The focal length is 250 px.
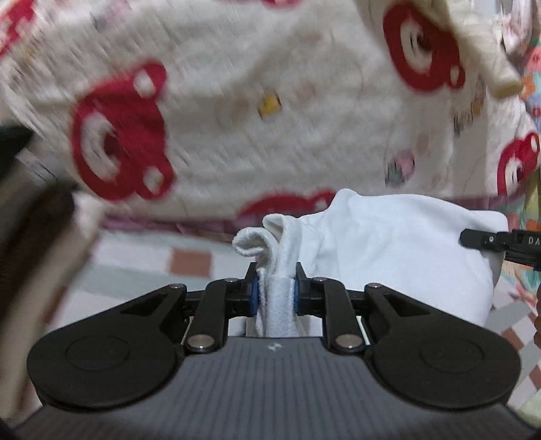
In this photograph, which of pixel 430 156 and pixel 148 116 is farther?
pixel 430 156

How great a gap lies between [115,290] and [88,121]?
28.9cm

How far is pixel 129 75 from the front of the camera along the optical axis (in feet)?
1.055

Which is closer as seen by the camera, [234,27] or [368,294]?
[368,294]

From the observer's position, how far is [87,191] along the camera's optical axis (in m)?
0.381

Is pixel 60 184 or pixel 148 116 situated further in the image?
pixel 148 116

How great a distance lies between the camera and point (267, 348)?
59mm

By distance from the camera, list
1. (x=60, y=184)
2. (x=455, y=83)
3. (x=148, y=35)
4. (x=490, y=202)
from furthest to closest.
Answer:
(x=490, y=202)
(x=455, y=83)
(x=148, y=35)
(x=60, y=184)

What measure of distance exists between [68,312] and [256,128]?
39.4 cm

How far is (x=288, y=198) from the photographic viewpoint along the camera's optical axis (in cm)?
45.7

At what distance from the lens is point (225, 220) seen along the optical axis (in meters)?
0.456

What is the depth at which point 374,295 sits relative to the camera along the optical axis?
0.283 feet

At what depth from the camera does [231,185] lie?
1.412ft

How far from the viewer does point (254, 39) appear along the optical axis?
1.104ft

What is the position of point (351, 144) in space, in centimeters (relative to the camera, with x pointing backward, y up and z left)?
(-43.4, 11.9, -14.1)

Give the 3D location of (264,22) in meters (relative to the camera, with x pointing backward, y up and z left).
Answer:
(-0.329, 0.306, 0.015)

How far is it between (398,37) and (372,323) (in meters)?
0.517

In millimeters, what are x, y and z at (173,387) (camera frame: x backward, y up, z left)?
(-42, -39, 22)

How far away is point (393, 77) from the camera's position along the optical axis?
39.2 cm

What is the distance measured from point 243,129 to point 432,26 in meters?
0.475

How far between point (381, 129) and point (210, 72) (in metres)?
0.321

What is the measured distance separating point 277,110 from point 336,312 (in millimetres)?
372

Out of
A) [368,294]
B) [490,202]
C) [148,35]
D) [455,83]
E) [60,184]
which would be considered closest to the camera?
[368,294]
